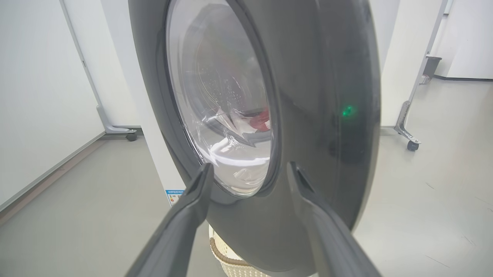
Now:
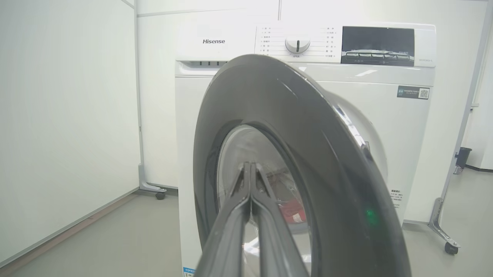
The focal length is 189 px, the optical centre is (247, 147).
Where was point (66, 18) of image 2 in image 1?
out of view
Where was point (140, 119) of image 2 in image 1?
[80, 52]
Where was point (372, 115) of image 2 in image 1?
out of view
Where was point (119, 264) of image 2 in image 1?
[102, 203]
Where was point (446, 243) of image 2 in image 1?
[409, 141]
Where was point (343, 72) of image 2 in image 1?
out of view
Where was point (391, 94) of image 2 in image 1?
out of view
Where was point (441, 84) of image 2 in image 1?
out of view
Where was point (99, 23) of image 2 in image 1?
out of view
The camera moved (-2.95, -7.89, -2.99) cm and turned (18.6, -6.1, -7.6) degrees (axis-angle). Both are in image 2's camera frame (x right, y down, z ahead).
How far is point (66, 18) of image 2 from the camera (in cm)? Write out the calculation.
Match in image 1: out of view, so can't triangulate
Depth ≈ 63.5 cm
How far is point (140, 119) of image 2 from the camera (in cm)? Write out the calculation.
Match in image 1: (80, 52)
Lens distortion: too large to triangulate
Depth ≈ 108.2 cm
